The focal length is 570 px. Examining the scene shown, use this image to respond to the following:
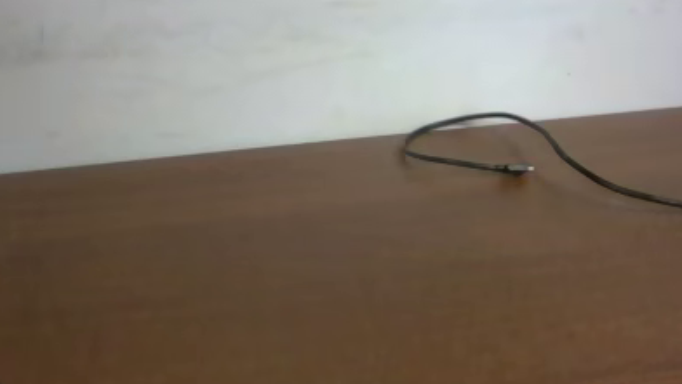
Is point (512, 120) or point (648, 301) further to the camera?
point (512, 120)

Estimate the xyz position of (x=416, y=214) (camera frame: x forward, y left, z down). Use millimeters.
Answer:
(492, -64, 20)

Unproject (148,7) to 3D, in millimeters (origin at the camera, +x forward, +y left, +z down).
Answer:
(540, 186, -178)

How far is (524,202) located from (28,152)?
0.499 meters

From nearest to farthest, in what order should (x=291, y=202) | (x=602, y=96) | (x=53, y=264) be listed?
(x=53, y=264)
(x=291, y=202)
(x=602, y=96)

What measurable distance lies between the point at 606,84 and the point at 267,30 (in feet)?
1.294

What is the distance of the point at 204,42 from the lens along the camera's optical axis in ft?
1.852

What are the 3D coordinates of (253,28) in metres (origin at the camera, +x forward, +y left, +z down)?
(0.568, 0.089, -0.163)

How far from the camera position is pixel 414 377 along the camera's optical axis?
32.6cm

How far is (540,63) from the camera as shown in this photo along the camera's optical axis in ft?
2.128

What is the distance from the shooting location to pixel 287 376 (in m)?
0.326

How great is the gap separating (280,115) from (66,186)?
233 mm

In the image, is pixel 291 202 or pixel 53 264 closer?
pixel 53 264

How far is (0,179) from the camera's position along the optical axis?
567 mm

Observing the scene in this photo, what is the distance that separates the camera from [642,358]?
340mm

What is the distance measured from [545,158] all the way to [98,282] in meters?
0.438

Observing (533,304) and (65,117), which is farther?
(65,117)

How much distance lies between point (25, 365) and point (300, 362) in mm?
172

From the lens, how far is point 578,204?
504 millimetres

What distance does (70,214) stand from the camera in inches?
19.63

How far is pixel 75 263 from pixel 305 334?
20.4cm

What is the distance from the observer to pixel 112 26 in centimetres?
54.0

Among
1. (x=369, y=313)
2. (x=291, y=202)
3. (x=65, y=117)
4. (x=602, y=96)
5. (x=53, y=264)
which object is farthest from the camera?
(x=602, y=96)
